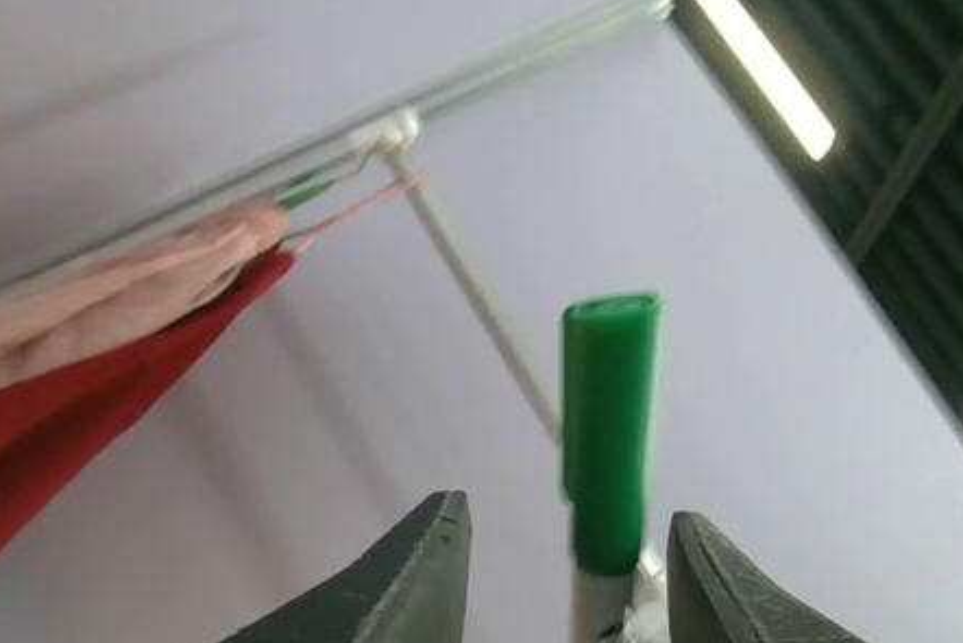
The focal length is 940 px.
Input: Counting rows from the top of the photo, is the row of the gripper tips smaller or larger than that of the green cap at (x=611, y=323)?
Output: larger
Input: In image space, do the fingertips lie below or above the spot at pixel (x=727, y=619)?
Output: above
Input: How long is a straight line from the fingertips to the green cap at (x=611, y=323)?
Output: roughly 4.5 cm
